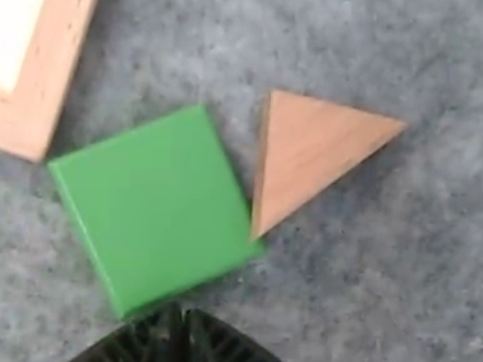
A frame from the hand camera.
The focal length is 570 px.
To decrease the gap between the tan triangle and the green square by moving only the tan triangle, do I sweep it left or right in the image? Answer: Left.
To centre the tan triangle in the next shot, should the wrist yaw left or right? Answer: Right.
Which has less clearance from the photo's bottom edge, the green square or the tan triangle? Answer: The green square.
